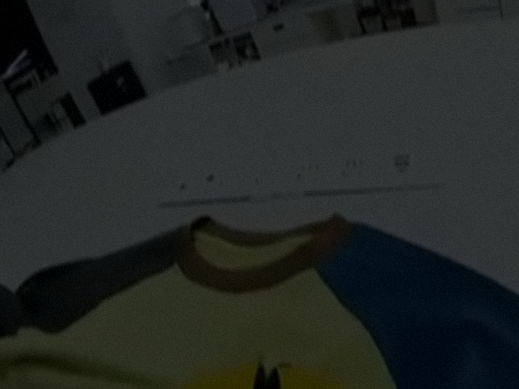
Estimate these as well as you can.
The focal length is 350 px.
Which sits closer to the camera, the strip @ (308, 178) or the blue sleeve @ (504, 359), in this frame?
The blue sleeve
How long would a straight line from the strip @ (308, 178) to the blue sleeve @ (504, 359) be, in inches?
Approximately 8.6 inches
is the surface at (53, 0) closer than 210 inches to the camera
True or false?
True
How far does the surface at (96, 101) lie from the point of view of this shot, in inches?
Approximately 98.5 inches
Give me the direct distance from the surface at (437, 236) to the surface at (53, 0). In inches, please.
Approximately 130.6 inches
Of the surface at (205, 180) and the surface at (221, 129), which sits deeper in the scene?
The surface at (221, 129)
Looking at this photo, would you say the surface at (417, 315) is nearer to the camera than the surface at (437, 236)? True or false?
True
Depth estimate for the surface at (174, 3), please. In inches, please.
Approximately 108.4 inches
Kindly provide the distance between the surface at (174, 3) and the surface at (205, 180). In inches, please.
Approximately 118.9 inches
